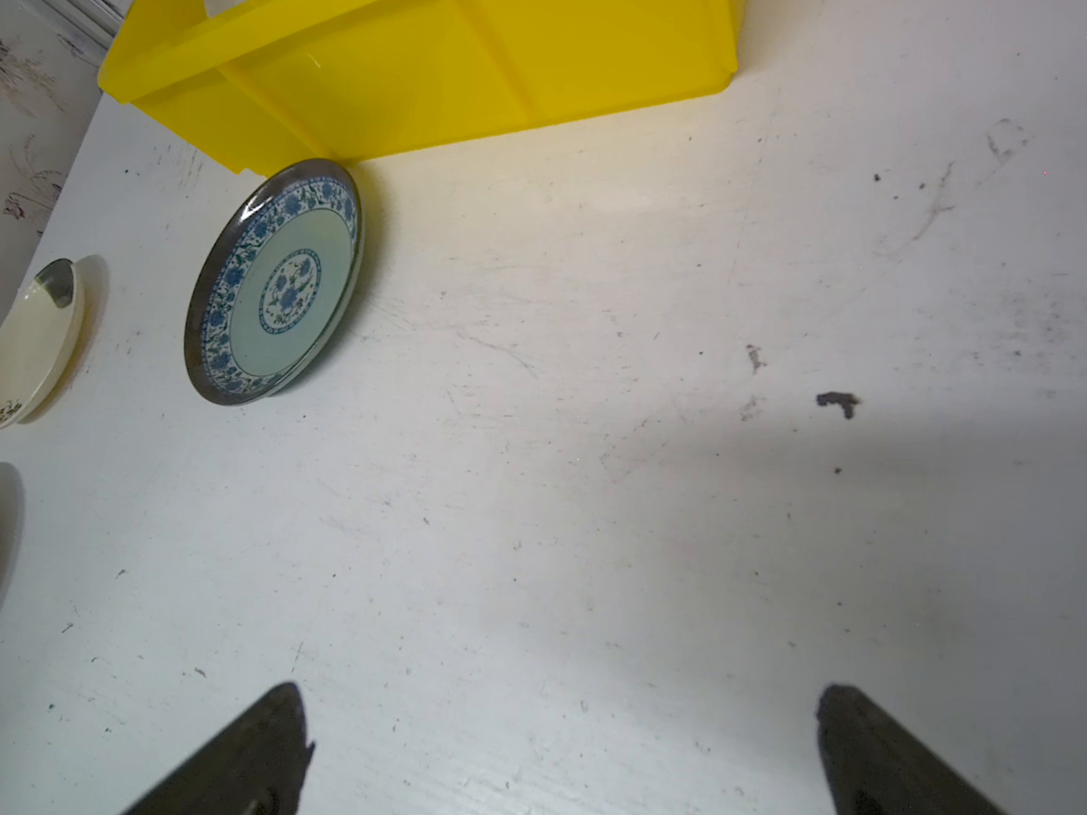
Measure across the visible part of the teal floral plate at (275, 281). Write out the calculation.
True span ≈ 14.9 cm
Edge pixels: (216, 403), (336, 164)
Span in the image = sqrt((336 - 216)^2 + (403 - 164)^2) = 267 px
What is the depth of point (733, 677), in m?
0.16
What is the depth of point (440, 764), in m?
0.20
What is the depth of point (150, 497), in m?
0.34
